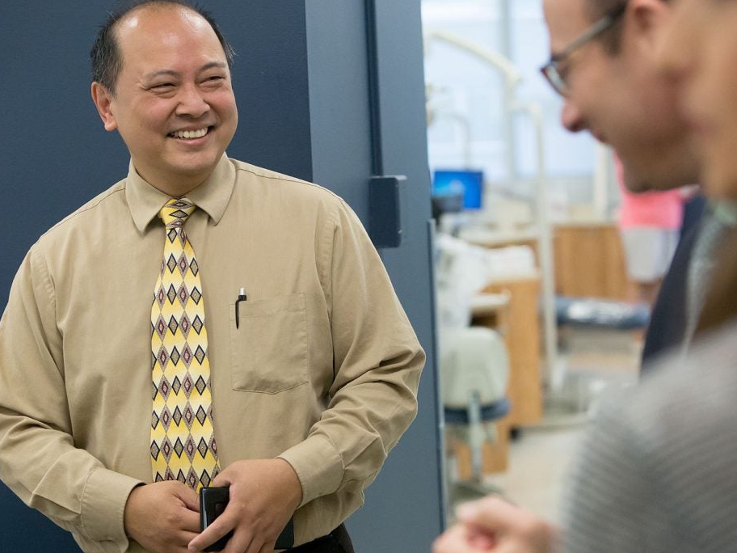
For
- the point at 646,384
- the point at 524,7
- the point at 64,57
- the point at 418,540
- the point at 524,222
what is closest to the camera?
the point at 646,384

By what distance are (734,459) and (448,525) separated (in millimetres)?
3573

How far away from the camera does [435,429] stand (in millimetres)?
2912

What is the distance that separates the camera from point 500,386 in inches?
179

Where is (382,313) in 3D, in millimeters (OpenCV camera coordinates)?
(27, 69, 1860)

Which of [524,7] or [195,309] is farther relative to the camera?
[524,7]

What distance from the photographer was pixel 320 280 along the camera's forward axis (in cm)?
185

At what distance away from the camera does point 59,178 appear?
2370mm

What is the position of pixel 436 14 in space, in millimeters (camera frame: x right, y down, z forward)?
(591, -2269, 8591)

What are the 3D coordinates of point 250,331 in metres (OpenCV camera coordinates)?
(-0.21, 0.10, 1.80)

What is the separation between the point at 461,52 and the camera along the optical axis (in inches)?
333

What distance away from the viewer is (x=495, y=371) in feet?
14.7

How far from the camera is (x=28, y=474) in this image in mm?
1747

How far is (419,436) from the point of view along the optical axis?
111 inches

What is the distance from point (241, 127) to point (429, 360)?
919 millimetres

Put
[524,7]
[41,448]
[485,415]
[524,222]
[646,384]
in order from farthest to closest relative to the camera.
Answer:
[524,7], [524,222], [485,415], [41,448], [646,384]

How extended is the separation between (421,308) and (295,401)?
1.08 meters

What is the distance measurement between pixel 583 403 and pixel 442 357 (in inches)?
77.2

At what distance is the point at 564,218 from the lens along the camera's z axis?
26.2 ft

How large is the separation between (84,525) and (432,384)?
1347mm

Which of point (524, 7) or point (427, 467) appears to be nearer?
point (427, 467)

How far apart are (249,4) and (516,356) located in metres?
3.68

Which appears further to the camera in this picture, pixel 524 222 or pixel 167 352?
pixel 524 222
